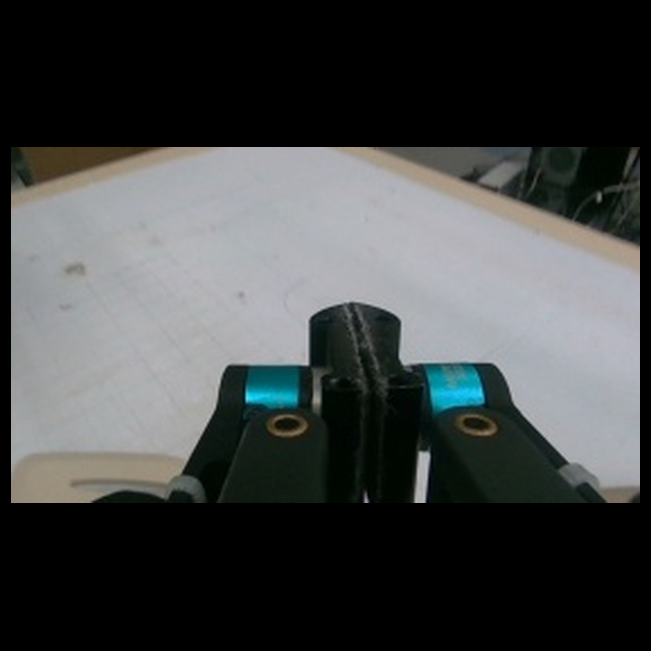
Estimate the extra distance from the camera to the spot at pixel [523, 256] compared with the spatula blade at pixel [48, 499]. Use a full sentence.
The distance from the camera to the spot at pixel [523, 256] exceeds that to the spatula blade at pixel [48, 499] by 206 millimeters.
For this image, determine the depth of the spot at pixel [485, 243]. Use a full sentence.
From the look of it, the spot at pixel [485, 243] is 423 millimeters from the camera.
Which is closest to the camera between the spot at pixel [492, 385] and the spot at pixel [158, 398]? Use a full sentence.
From the camera's viewpoint, the closer of the spot at pixel [492, 385] and the spot at pixel [158, 398] is the spot at pixel [492, 385].
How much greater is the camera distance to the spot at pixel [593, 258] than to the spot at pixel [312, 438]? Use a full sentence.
How much farther the spot at pixel [593, 258] is than the spot at pixel [312, 438] from the camera: 337 millimeters.
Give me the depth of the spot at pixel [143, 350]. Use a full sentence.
The spot at pixel [143, 350] lies at roughly 328 millimeters from the camera.
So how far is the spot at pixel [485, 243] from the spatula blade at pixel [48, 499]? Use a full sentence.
distance from the spot at pixel [485, 243] to the spatula blade at pixel [48, 499] is roughly 366 millimeters
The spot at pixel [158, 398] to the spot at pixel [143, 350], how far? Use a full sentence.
A string stretched from the spot at pixel [158, 398] to the spot at pixel [143, 350] would measure 49 millimeters.
